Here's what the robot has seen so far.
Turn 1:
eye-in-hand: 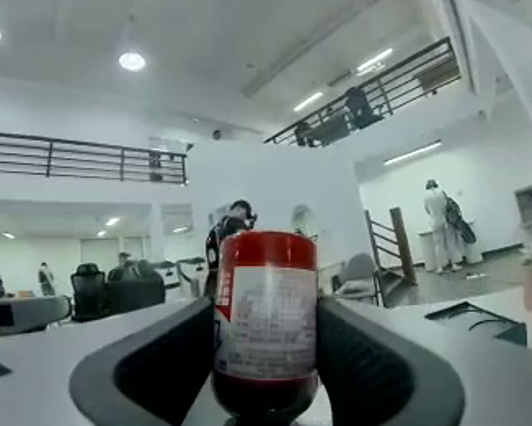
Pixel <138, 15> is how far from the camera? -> 11.8 ft
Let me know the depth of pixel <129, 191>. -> 16.1 ft
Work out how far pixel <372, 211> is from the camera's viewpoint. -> 16.3 ft
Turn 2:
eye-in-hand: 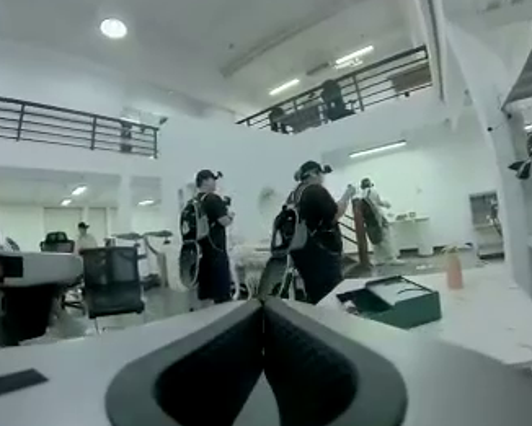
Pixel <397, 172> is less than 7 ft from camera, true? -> nope
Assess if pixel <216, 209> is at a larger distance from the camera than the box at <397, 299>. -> yep
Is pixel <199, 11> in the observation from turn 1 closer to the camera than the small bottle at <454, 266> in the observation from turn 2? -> nope
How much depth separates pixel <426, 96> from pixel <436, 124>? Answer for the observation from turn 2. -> 2.4 ft
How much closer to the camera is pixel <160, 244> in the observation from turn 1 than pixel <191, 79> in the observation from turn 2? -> 3.4 ft
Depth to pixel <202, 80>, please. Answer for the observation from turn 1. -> 19.0 ft
